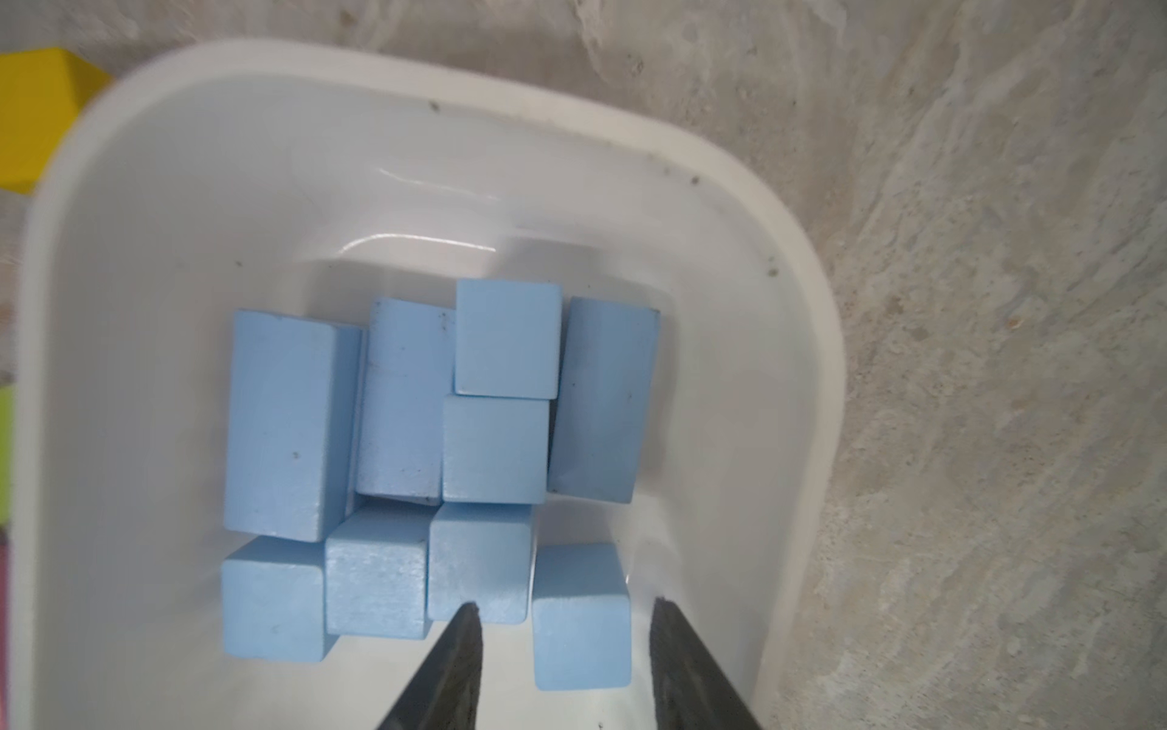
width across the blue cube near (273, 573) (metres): 0.030
